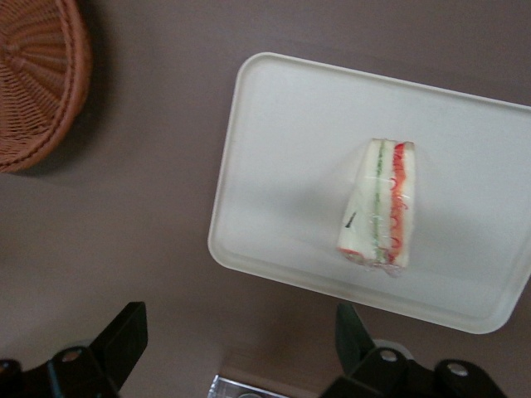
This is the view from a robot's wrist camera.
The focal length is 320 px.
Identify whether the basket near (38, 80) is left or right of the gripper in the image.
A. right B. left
B. left
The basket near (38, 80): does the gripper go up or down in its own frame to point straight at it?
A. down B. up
B. up
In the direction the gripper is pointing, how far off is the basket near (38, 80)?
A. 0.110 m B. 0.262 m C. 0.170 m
B. 0.262 m
